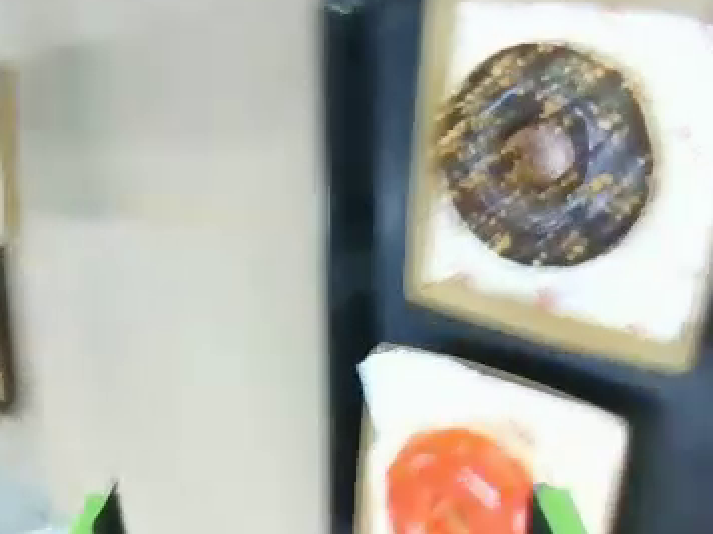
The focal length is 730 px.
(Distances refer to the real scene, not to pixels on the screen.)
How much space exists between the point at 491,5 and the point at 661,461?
0.207 m

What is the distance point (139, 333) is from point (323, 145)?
0.883 feet

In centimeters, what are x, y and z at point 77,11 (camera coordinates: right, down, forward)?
(-22.7, -21.4, 54.5)

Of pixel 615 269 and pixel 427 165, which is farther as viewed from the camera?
pixel 427 165

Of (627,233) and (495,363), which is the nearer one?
(627,233)

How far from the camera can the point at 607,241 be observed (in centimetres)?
26.8

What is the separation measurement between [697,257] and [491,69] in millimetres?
109

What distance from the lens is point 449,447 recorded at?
32.5cm

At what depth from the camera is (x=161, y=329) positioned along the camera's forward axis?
0.532 metres

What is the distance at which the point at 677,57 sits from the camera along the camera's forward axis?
0.237 meters

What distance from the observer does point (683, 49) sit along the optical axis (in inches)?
9.23

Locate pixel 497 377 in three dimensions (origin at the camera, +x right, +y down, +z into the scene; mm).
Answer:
(62, 48, 311)

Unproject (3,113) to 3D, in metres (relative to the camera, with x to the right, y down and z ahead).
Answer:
(-0.348, -0.157, 0.653)

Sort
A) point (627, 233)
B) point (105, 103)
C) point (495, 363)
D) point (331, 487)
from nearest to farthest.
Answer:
1. point (627, 233)
2. point (495, 363)
3. point (331, 487)
4. point (105, 103)

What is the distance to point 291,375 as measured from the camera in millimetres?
445

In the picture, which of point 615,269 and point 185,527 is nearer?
point 615,269

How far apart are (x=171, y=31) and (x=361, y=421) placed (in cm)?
28.9

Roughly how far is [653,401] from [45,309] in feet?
1.862

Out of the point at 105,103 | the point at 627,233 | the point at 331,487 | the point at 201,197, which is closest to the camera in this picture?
the point at 627,233

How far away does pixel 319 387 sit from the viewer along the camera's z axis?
431mm

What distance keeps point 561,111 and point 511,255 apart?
0.063m

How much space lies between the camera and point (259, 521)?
49.0 centimetres

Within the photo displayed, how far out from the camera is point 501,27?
0.280 meters
